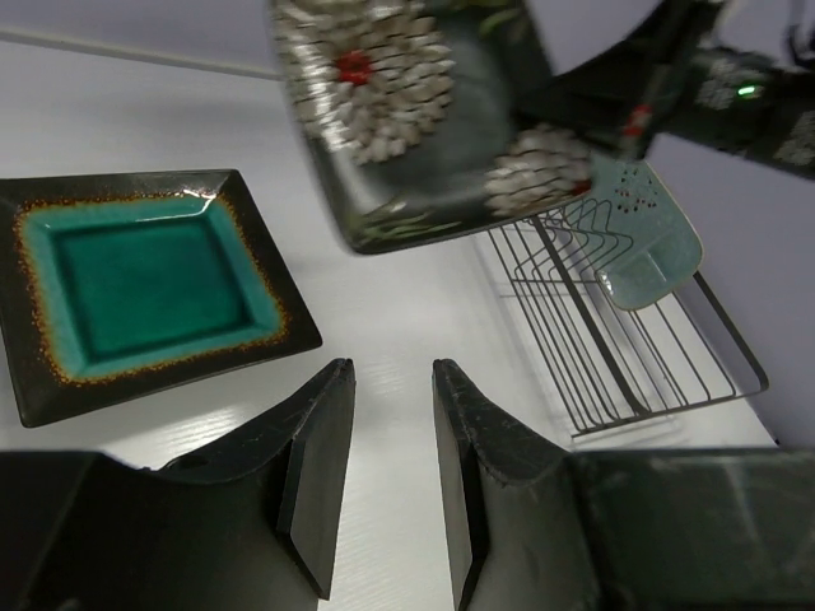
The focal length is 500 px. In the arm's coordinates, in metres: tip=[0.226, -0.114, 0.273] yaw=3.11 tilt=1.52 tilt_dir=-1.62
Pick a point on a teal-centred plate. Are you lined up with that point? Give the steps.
Teal-centred plate: at (148, 285)
Where the gripper would land if lowered vertically: (241, 539)
Offset right in the image ≈ -0.107 m
Offset up in the image ≈ 0.166 m
Image right, in the arm's axes = (cos(yaw), sin(yaw)) = (cos(3.11), sin(3.11)) = (-1.000, 0.032)
Image up, in the arm's axes = (-sin(yaw), cos(yaw)) = (-0.032, -1.000)
Move = offset right × image right + offset up × image up = -0.107 × (-1.000, 0.032) + 0.166 × (-0.032, -1.000) = (0.102, -0.169) m
Goal = tip + move = (0.226, -0.114) + (0.102, -0.169) = (0.328, -0.283) m
Length of the move = √(0.102² + (-0.169)²) = 0.197 m
Lined up (within 0.02 m)? 0.197 ≥ 0.02, so no
